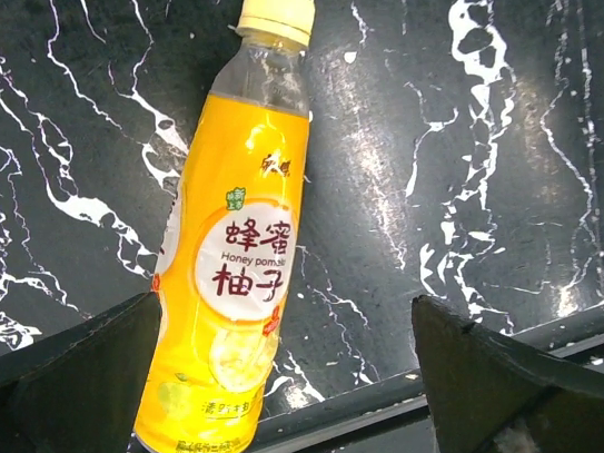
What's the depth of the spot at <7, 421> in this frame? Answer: 66 mm
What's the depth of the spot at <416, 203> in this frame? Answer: 245 mm
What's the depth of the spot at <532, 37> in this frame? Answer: 221 mm
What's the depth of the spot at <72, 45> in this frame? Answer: 202 mm
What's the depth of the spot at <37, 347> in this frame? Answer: 90 mm
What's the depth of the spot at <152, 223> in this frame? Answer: 235 mm
